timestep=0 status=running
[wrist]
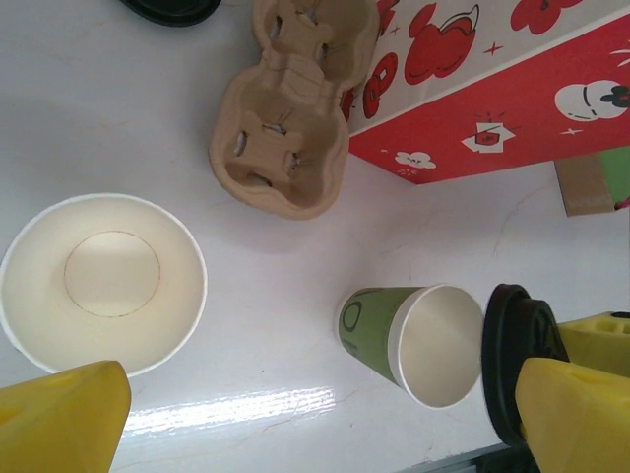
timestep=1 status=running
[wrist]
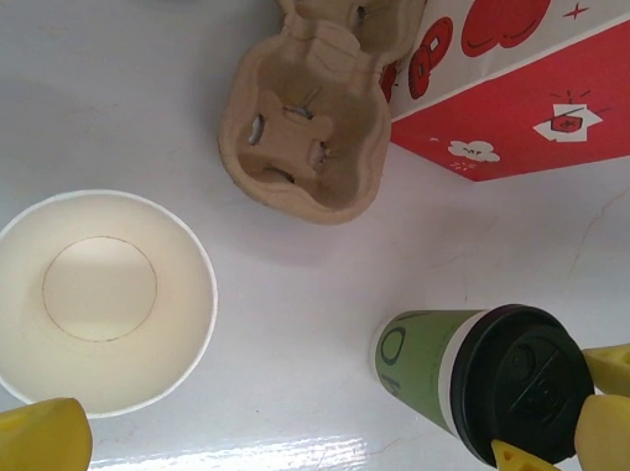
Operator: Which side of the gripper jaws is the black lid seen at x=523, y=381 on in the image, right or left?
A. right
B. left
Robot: A. right
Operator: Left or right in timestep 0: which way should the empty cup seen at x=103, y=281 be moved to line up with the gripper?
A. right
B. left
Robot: A. right
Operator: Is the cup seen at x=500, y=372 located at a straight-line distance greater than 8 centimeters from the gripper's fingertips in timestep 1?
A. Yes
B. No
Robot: A. Yes
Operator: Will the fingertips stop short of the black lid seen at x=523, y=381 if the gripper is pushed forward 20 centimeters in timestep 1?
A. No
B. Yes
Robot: A. No
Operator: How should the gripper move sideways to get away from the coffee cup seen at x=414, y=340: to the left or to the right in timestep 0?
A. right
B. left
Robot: B. left
